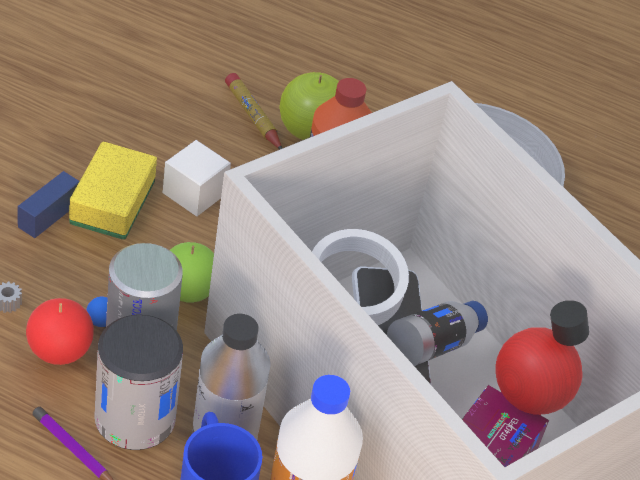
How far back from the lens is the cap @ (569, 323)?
4.4 feet
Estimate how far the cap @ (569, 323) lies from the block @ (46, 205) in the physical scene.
1.8 feet
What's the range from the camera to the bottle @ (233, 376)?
4.4 feet
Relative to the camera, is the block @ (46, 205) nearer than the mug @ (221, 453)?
no
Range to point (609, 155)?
5.9 feet
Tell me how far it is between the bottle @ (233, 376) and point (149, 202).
1.1 feet
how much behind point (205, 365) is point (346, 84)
0.7 feet
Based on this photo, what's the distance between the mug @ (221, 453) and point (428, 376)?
0.7 feet
